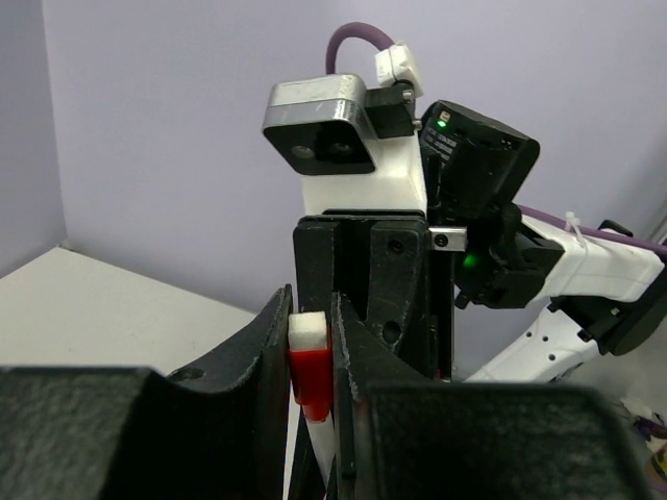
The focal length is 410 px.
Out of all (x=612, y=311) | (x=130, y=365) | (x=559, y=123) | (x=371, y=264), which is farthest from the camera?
(x=130, y=365)

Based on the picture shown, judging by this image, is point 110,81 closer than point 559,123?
No

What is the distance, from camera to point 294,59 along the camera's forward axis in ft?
2.00

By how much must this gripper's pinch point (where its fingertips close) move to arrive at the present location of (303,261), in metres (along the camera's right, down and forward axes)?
(-0.006, -0.014, 0.028)

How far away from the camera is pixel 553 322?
46.6 cm

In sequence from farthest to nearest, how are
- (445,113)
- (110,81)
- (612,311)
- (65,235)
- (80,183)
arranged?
(65,235), (80,183), (110,81), (612,311), (445,113)

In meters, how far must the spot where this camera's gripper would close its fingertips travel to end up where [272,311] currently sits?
0.03

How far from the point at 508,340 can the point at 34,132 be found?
93.3 cm

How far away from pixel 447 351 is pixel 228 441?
0.509 feet

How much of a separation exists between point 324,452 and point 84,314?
68.1cm

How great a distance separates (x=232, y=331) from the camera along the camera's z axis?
0.74 m

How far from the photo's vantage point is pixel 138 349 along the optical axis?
0.66 meters

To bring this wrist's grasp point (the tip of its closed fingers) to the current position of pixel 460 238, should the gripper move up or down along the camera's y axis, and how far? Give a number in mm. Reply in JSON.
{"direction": "up", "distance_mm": 24}

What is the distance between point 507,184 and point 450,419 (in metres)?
0.24

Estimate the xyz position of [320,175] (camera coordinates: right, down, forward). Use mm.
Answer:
(-5, -35, 186)

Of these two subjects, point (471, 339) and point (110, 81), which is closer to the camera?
point (110, 81)

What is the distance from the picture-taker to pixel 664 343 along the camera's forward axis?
77.4cm

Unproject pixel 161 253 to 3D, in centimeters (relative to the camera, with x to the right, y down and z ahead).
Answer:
(-34.5, 0.2, 82.0)

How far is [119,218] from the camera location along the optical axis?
0.80 metres

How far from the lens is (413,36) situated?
0.57 meters

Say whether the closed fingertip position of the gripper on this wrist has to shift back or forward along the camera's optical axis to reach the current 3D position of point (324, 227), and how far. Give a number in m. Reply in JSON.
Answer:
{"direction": "forward", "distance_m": 0.025}

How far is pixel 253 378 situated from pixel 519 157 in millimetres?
216

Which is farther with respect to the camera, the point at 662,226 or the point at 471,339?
the point at 471,339

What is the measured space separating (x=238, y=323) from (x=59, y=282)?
0.33 meters

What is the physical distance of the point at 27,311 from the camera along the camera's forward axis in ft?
2.17

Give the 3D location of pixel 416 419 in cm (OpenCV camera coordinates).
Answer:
(0.7, 1.3, 3.3)

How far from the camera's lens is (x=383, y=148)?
17.2 cm
